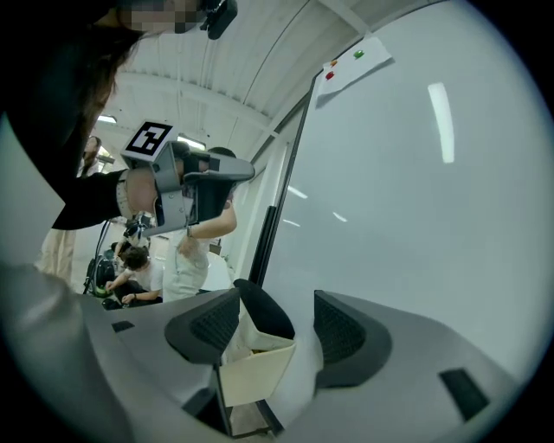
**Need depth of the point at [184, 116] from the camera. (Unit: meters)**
Around 1.777 m

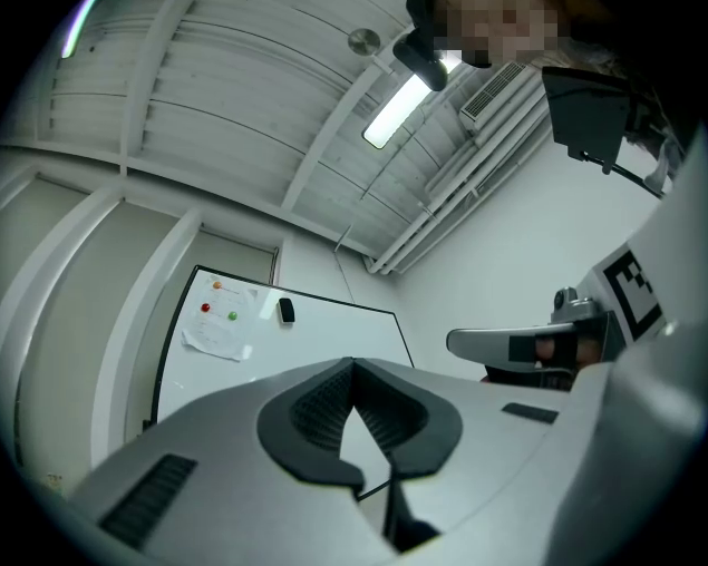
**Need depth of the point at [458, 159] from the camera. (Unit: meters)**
Around 1.410 m

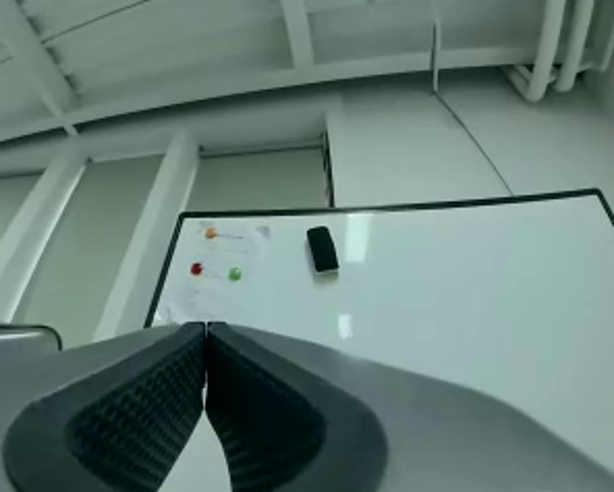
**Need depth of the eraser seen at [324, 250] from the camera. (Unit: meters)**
Around 0.754 m

